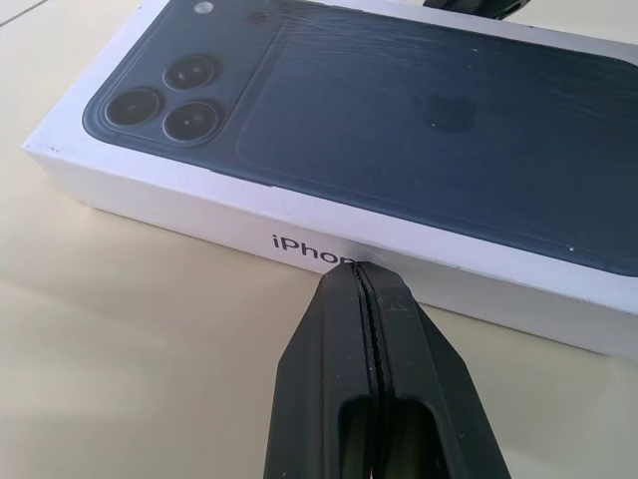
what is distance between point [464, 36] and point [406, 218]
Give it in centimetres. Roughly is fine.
7
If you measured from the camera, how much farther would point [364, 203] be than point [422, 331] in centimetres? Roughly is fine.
2
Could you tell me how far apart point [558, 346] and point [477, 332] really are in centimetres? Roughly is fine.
2
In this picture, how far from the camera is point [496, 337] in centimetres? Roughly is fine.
11
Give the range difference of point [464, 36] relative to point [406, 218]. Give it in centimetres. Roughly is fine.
3
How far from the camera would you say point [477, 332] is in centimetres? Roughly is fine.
11
